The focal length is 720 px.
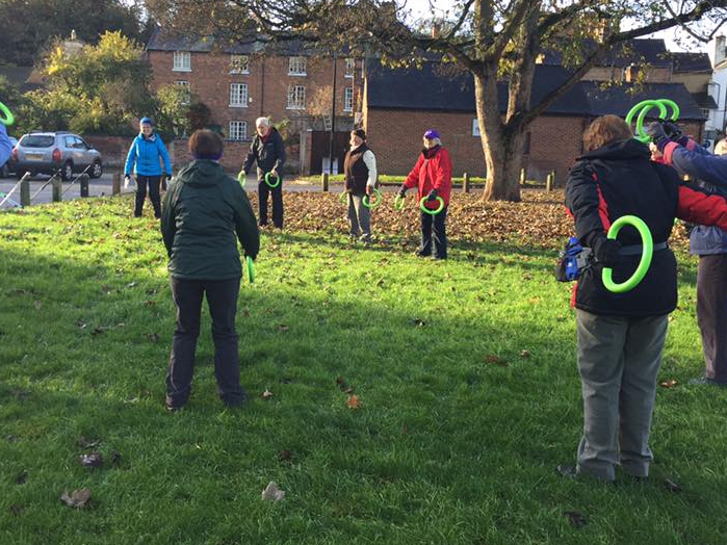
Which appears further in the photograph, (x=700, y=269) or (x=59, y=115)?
(x=59, y=115)

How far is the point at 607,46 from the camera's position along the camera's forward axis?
1778 centimetres

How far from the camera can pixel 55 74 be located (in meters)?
43.4

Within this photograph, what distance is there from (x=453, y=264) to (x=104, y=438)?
6.89 metres

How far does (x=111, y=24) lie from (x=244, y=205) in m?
65.3

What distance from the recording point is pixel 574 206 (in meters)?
3.88

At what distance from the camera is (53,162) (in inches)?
1056

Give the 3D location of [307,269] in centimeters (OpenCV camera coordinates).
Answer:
(-76, -4, 968)

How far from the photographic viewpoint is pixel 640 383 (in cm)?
409

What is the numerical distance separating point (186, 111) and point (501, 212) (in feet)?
106

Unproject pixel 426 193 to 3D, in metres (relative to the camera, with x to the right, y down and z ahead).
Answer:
(0.91, -1.13, 10.35)

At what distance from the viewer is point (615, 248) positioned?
145 inches

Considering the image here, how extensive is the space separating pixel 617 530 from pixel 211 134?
11.2 feet

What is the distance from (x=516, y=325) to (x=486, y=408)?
2359 mm

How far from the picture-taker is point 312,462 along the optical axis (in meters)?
4.22

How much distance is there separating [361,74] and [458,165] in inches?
564

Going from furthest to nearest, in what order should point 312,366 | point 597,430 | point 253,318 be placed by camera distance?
point 253,318 → point 312,366 → point 597,430

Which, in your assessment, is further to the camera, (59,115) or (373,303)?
(59,115)

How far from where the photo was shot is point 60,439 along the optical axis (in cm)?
438

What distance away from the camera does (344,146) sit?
39.8m

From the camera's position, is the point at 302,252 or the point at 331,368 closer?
the point at 331,368

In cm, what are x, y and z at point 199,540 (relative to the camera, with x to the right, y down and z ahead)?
(-78, 127, 344)

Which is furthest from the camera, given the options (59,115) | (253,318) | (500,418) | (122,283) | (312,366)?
(59,115)
